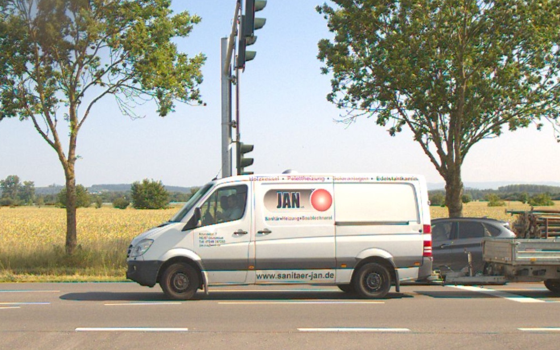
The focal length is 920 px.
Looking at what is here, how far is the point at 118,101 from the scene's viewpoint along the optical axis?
31790 mm

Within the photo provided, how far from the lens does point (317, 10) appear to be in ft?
110

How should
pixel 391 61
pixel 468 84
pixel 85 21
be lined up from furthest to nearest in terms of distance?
pixel 391 61 > pixel 468 84 > pixel 85 21

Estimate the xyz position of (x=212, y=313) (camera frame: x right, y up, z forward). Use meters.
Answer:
(-1.07, -2.10, 14.58)

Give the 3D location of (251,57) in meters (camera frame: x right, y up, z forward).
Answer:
(-0.69, 2.63, 21.66)

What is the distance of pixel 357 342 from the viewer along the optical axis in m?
11.1

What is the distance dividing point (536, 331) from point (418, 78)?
21405 mm

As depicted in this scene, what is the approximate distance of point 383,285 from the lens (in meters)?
17.4

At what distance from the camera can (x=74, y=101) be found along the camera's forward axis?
1277 inches

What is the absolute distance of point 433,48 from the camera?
1309 inches

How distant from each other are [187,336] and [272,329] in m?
1.35

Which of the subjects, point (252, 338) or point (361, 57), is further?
point (361, 57)

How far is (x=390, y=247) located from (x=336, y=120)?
17.1 metres

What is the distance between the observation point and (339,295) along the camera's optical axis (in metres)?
18.1

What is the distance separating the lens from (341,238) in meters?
17.4

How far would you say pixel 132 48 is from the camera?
2952 cm

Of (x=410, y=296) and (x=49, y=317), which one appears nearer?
(x=49, y=317)

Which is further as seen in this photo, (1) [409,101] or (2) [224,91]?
(1) [409,101]

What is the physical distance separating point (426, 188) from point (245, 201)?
3.47 meters

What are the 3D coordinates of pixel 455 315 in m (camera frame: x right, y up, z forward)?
(2.66, -2.05, 14.16)

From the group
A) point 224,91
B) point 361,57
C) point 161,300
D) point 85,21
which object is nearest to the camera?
point 161,300

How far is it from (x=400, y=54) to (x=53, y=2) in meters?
12.1

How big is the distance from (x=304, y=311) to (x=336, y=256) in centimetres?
276
